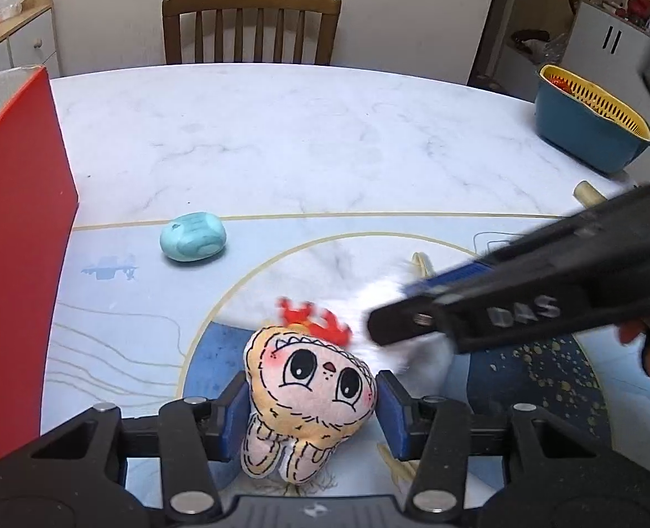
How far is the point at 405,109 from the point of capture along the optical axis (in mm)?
435

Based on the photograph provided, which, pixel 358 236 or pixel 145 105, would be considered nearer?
pixel 358 236

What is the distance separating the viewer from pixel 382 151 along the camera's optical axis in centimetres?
35.9

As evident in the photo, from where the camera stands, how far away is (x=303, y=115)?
1.276 ft

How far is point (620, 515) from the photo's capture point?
0.147ft

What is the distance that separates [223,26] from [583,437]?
114.9 cm

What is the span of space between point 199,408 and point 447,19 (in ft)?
4.39

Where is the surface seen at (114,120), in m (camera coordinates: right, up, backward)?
(-0.204, 0.143, -0.350)

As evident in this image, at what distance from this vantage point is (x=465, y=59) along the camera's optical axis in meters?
1.20

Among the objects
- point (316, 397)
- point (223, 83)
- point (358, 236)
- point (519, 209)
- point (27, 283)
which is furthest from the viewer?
point (223, 83)

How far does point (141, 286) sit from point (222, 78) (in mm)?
311

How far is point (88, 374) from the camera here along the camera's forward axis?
0.18m

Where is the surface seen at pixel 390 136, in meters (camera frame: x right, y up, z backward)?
(0.063, 0.123, -0.382)

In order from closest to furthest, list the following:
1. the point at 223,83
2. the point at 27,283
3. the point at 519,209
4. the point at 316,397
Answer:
the point at 316,397 → the point at 27,283 → the point at 519,209 → the point at 223,83

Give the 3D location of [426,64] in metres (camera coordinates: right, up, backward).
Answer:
(0.330, 0.646, -1.198)

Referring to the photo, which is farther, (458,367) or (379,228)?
(379,228)

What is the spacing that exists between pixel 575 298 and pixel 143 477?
0.577 feet

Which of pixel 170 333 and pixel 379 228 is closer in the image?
pixel 170 333

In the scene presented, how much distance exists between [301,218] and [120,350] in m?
0.15

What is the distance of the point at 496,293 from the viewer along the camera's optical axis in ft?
0.36

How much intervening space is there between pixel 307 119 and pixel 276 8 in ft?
2.46

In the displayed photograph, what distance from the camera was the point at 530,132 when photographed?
0.47m

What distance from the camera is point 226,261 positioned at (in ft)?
0.80
